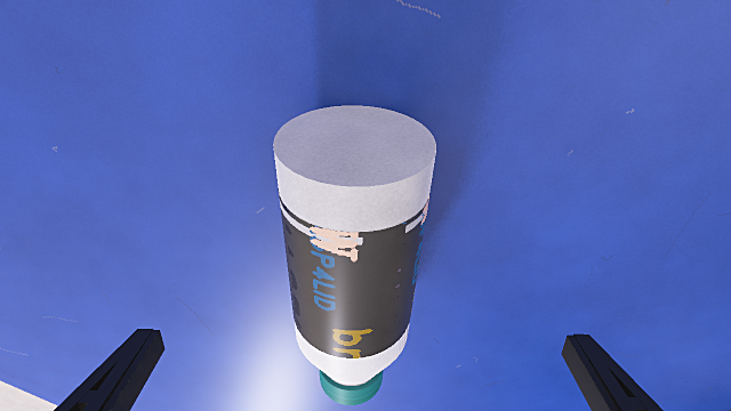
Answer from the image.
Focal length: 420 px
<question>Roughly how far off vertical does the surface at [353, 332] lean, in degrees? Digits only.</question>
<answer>84</answer>
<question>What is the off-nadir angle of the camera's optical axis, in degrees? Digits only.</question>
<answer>38</answer>
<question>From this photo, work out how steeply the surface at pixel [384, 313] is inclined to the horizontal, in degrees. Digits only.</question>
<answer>31</answer>
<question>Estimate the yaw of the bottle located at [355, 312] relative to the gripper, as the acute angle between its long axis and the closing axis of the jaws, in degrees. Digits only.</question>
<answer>89</answer>
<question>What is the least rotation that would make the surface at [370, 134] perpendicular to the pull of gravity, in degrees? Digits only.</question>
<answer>90</answer>
